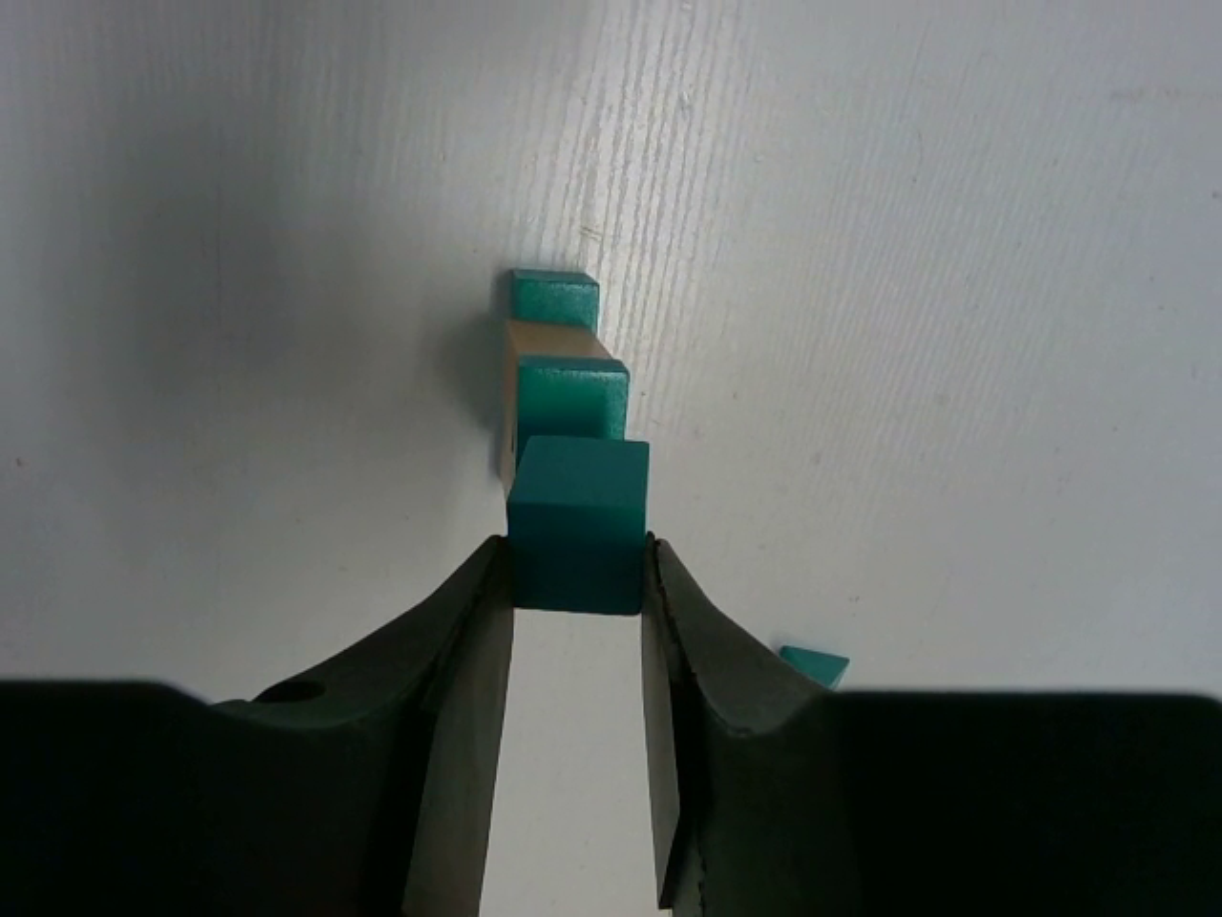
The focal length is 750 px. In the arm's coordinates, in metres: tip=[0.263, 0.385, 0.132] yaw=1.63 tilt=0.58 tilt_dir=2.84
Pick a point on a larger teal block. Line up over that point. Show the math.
Larger teal block: at (569, 396)
Going straight down, the gripper lands at: (580, 553)
Error right in the image ≈ 0.003 m
Error up in the image ≈ 0.025 m
Image right, in the arm's axes = (cos(yaw), sin(yaw)) = (cos(1.63), sin(1.63)) = (-0.059, 0.998)
Image up, in the arm's axes = (-sin(yaw), cos(yaw)) = (-0.998, -0.059)
Move = error right * image right + error up * image up = 0.003 * (-0.059, 0.998) + 0.025 * (-0.998, -0.059) = (-0.025, 0.002) m
Goal = tip + move = (0.263, 0.385) + (-0.025, 0.002) = (0.238, 0.387) m
Length of the move = sqrt((-0.025)^2 + 0.002^2) = 0.025 m
Lined up to begin with (within 0.02 m)? 0.025 >= 0.02, so no
